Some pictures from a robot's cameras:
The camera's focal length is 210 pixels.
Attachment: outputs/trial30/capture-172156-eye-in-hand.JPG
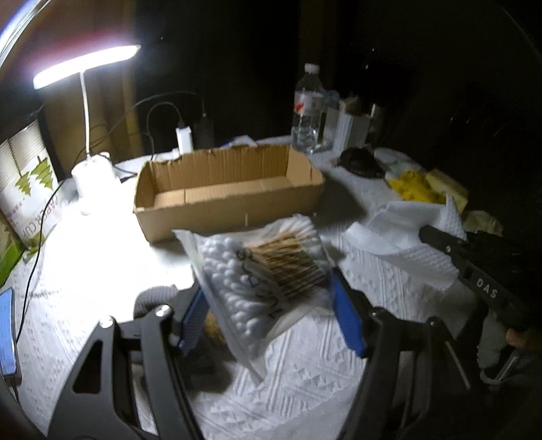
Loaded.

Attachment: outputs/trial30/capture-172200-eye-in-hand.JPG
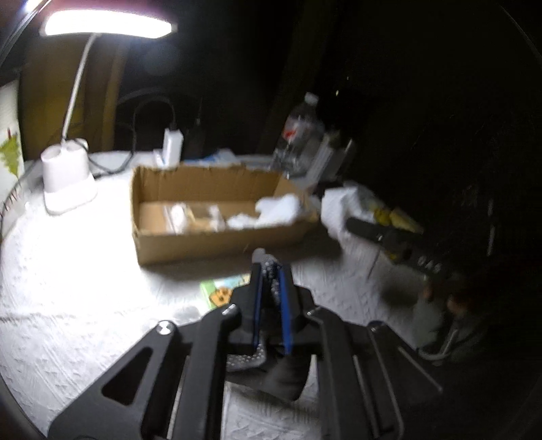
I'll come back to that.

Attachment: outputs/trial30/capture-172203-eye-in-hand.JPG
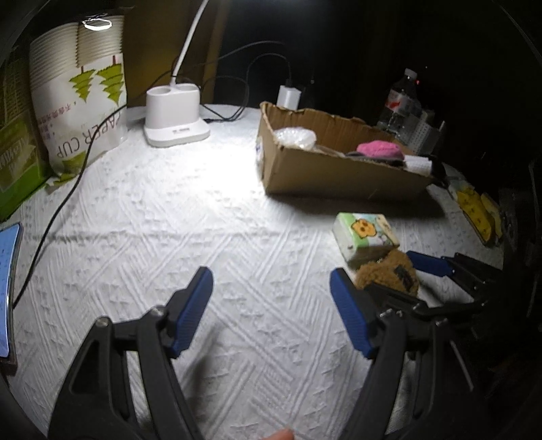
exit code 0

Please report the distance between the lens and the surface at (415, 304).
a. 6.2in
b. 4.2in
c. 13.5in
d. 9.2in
b
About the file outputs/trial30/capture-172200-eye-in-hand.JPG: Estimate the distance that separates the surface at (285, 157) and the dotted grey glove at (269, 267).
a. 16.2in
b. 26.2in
a
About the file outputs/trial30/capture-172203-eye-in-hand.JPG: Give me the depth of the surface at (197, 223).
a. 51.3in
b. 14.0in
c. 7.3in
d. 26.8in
c
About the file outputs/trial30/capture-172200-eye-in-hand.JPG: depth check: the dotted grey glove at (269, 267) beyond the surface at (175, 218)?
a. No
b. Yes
a
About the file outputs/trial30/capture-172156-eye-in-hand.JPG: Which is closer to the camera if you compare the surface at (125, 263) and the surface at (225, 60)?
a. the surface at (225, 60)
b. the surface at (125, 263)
b
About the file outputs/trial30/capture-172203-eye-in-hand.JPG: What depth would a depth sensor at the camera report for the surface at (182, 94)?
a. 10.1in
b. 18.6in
a
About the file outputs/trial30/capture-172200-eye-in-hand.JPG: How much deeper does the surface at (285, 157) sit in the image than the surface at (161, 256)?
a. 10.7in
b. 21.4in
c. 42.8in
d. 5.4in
a
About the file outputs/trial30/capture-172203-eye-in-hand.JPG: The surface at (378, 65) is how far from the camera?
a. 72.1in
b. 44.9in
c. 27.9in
c
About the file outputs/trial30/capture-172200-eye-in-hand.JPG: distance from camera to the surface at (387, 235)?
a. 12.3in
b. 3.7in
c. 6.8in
c
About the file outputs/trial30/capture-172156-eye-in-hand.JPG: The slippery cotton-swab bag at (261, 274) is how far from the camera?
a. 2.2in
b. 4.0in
b
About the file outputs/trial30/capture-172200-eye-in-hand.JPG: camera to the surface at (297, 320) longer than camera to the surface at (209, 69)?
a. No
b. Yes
a
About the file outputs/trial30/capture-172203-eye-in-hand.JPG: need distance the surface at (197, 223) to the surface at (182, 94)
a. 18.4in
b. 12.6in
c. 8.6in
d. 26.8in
c
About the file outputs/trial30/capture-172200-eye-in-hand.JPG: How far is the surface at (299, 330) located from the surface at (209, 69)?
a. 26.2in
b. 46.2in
a
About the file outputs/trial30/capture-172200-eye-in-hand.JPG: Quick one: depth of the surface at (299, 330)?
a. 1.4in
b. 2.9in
b
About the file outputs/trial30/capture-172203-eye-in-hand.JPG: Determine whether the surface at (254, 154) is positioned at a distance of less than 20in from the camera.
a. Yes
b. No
a
